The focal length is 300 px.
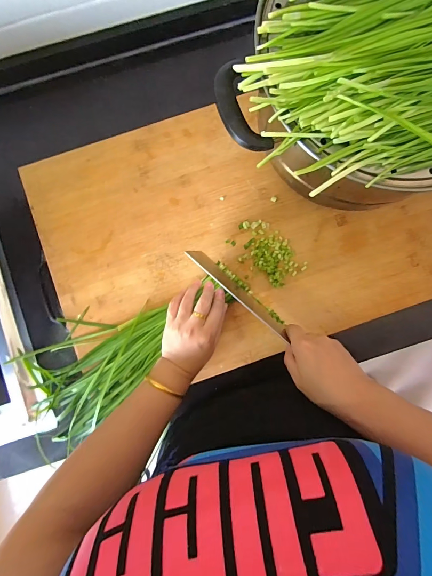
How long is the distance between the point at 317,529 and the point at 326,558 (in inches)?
0.44

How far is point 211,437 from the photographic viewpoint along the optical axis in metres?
0.452

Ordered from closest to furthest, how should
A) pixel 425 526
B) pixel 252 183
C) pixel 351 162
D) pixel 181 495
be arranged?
pixel 425 526, pixel 181 495, pixel 351 162, pixel 252 183

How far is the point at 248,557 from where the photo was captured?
165 millimetres

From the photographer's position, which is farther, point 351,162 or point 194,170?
point 194,170

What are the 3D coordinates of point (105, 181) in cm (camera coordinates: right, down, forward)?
(-16.5, -16.3, 45.6)

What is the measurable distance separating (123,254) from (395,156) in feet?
1.211

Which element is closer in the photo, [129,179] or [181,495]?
[181,495]

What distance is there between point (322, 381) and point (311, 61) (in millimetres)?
295

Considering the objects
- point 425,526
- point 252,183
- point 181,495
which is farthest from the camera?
point 252,183

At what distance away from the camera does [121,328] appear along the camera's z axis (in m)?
0.437

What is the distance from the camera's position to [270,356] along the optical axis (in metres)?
0.446

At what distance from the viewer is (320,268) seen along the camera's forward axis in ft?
1.440

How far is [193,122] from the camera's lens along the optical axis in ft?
1.418

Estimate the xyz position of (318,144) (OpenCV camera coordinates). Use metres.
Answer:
(0.097, -0.136, 0.267)

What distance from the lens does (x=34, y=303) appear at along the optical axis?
0.493 meters

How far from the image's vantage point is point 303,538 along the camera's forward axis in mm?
164

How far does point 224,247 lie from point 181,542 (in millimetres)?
338

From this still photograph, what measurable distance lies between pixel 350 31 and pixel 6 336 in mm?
566

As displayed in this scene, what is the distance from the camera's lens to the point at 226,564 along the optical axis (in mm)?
165

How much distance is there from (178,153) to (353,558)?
457mm

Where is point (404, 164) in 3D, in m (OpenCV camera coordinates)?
(0.174, -0.115, 0.257)
